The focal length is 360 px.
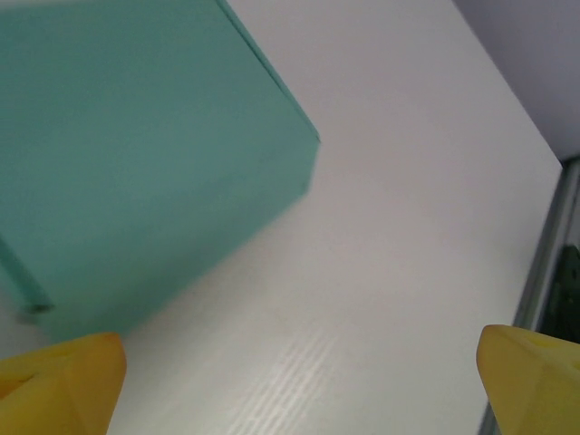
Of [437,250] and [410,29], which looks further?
[410,29]

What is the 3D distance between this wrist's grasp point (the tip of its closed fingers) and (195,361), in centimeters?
8.9

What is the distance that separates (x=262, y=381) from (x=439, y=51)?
1.375 feet

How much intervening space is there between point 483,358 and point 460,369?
20.4 cm

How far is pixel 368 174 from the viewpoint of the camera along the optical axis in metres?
0.274

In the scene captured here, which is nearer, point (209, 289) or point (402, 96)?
point (209, 289)

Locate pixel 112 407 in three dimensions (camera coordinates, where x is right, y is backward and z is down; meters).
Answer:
(-0.045, -0.091, 0.049)

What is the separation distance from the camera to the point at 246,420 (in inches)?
6.59

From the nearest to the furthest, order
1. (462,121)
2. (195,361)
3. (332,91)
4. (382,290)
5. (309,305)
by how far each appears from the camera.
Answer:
(195,361)
(309,305)
(382,290)
(332,91)
(462,121)

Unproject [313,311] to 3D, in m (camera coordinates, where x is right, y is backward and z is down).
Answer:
(0.015, -0.207, 0.055)

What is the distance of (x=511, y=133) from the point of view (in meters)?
0.466

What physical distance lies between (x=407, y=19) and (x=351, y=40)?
12.7 centimetres

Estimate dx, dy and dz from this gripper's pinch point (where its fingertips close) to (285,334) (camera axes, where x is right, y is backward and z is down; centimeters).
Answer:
(-0.3, -9.9, 2.9)

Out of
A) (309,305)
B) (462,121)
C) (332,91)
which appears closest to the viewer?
(309,305)

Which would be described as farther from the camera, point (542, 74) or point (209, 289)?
point (542, 74)

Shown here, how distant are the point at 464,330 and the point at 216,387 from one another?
209 millimetres

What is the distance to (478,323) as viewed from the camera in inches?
11.53

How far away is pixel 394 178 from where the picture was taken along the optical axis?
0.292 m

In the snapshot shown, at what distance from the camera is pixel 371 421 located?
0.205 meters

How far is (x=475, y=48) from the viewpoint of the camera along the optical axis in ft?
1.611

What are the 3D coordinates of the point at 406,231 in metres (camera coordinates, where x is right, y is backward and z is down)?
(0.093, -0.278, 0.011)

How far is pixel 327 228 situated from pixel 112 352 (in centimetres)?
16.2

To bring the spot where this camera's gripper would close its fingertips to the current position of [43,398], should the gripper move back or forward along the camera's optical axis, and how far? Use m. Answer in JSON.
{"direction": "back", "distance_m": 0.026}

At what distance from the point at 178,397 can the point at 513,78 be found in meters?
0.600

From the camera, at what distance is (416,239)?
281 millimetres

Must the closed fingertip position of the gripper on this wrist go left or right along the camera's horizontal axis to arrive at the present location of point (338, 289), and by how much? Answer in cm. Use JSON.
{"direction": "right", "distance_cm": 3.0}

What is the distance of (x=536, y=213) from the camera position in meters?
0.430
